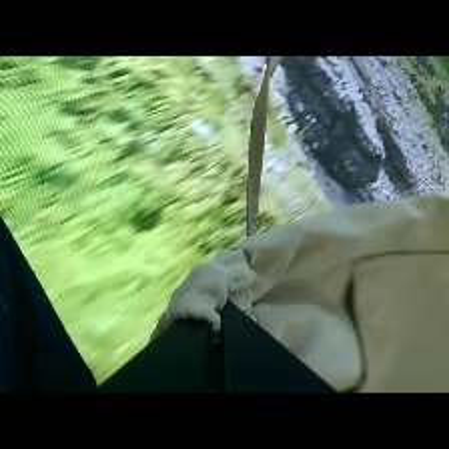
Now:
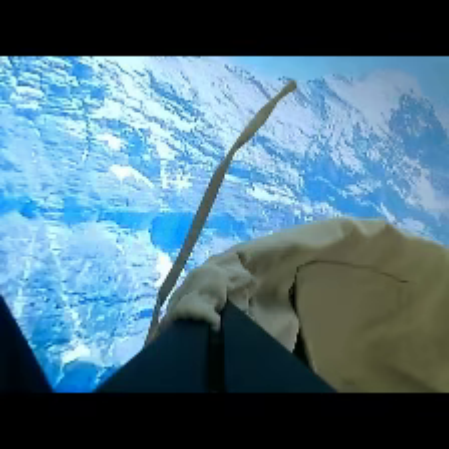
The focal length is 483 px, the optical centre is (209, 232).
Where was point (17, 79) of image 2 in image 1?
out of view
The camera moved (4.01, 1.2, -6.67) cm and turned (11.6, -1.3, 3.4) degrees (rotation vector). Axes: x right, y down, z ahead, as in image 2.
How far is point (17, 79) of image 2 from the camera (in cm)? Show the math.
Same point in image 1: out of view, so can't triangulate
Depth by eye ≈ 37.2 cm
